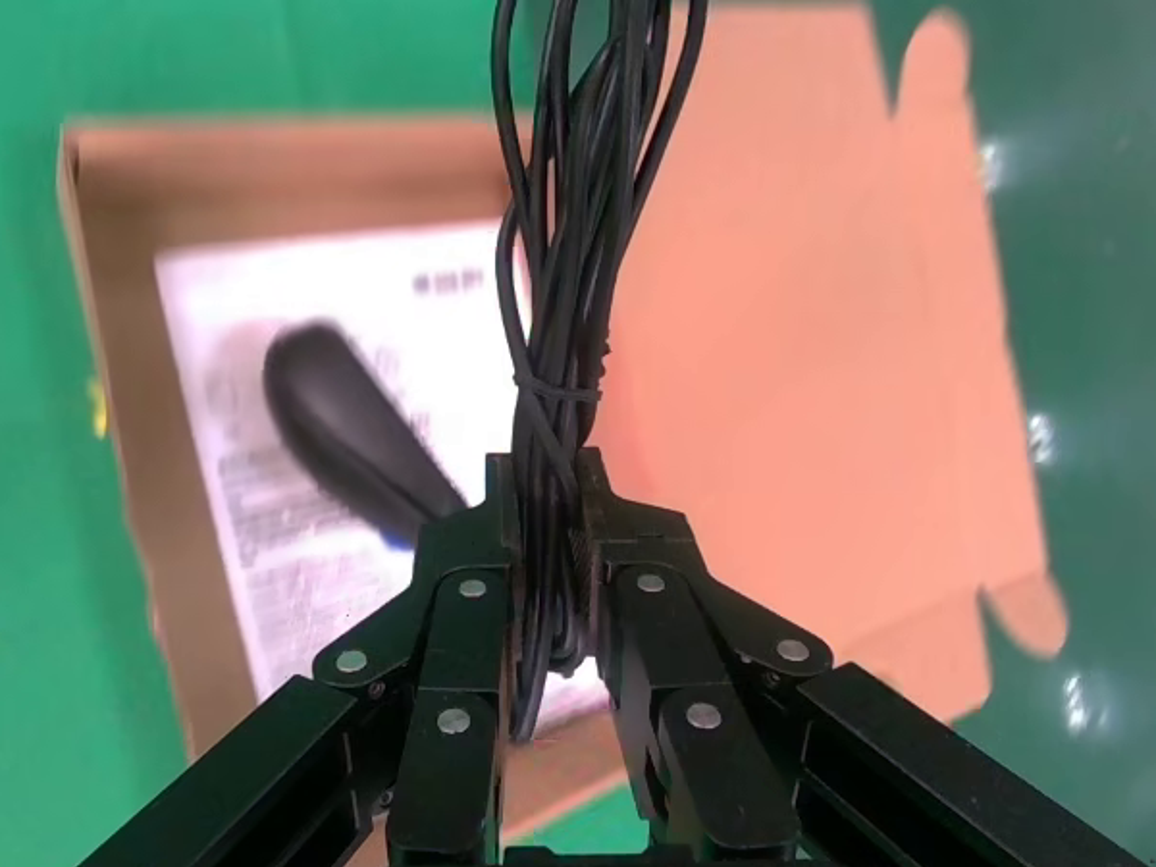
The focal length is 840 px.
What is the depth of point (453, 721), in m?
0.089
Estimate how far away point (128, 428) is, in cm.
28.5
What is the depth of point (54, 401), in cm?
28.0
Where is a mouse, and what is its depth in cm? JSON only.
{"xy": [345, 419], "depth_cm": 30.6}
